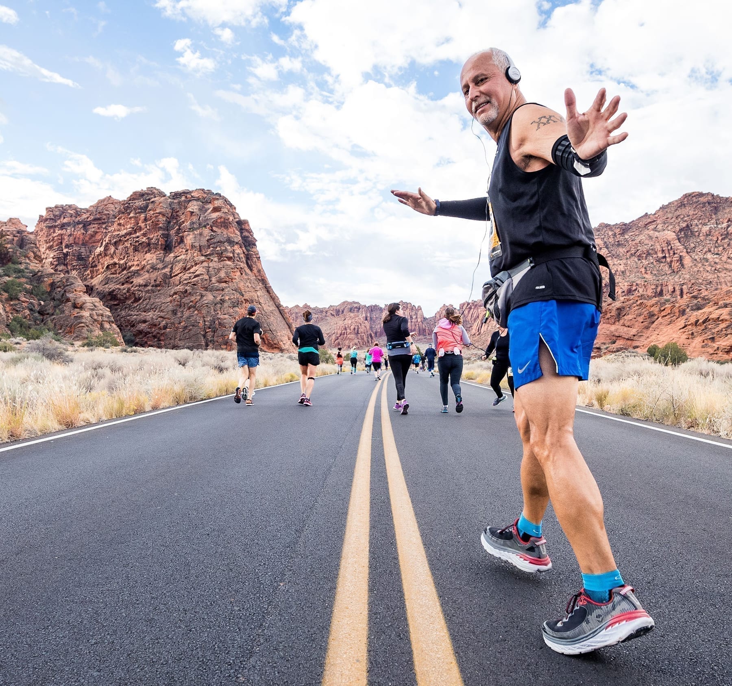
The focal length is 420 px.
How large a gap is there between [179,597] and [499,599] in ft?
4.79

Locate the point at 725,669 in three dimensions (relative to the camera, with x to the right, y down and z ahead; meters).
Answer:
(1.26, 1.15, 1.49)

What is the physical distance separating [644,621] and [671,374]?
13.4 metres

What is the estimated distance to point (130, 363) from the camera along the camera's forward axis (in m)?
17.1

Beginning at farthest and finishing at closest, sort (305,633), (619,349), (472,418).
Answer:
(619,349) > (472,418) > (305,633)

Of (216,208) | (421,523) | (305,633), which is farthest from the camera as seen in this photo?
(216,208)

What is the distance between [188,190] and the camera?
66.7 metres

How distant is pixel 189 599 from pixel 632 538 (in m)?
2.58

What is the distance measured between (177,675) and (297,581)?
70 centimetres

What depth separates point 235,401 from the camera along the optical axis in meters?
10.6

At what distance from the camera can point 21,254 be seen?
5016cm

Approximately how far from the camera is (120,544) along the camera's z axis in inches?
101

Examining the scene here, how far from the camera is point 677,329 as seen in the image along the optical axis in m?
47.9

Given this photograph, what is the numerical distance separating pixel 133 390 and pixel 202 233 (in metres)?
57.1

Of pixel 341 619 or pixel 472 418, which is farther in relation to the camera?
pixel 472 418

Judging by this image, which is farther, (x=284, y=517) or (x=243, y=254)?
(x=243, y=254)

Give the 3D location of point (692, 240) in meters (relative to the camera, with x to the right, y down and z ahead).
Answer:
(56.38, -17.61, 73.06)

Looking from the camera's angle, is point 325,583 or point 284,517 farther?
point 284,517

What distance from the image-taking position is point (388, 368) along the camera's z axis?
158 ft

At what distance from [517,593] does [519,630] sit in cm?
33

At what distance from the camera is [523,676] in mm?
1441

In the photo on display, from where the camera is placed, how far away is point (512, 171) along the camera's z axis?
6.24 ft

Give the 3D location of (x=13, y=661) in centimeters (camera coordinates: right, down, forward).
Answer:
(-126, 114, 151)
